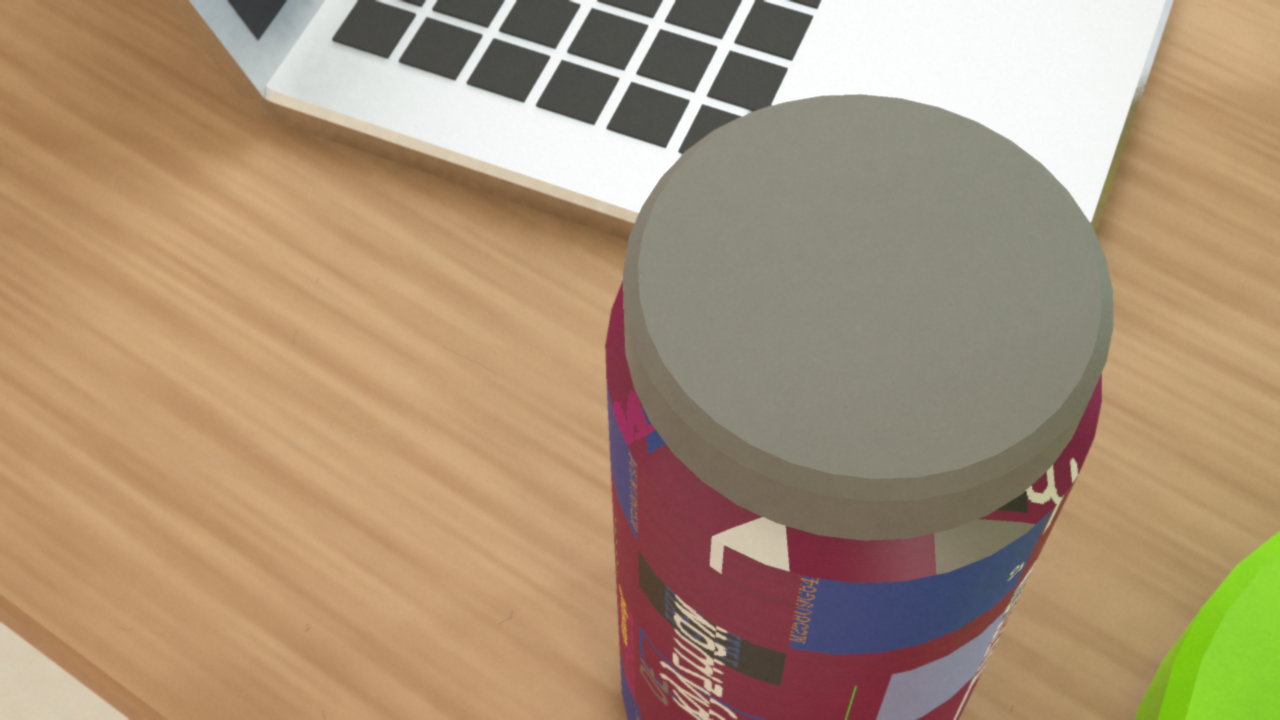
(1) Check which of the spot at (1166, 608) and the jar @ (843, 410) is farther from the camera.
Solution: The spot at (1166, 608).
(2) Is the spot at (367, 85) more than 870 millimetres from where the picture was taken?
Solution: No.
(3) Distance of the jar @ (843, 410) relative to the spot at (424, 121)?
Solution: Roughly 227 millimetres.
(4) Camera-to-spot at (424, 121) range?
Solution: Roughly 401 millimetres.
